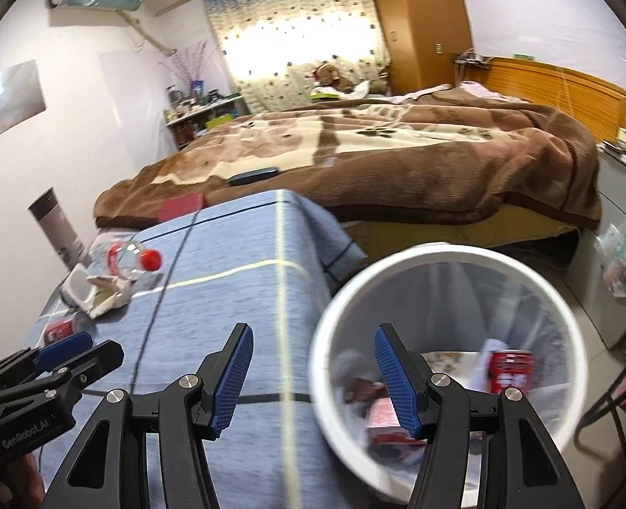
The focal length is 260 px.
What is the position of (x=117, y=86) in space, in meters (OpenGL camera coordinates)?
(-1.431, 1.263, -1.241)

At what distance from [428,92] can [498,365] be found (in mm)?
1844

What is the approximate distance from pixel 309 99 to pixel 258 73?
0.56 m

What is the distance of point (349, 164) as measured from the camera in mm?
584

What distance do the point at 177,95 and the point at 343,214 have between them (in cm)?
246.8

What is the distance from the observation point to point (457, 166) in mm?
539

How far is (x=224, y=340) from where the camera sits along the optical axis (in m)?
0.22

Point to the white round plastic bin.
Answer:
(565, 322)

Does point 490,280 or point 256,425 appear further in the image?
point 490,280

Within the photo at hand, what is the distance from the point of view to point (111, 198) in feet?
2.26

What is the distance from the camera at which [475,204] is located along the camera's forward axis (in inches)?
20.92

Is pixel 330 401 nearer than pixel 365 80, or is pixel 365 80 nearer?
pixel 330 401

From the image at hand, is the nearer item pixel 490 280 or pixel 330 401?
pixel 330 401

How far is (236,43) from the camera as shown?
1817 millimetres

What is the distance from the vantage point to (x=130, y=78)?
137.1cm

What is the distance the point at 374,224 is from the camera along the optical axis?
57.6 cm

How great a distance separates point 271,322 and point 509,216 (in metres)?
0.66

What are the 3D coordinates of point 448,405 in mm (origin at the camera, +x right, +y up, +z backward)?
(40, -44, -61)
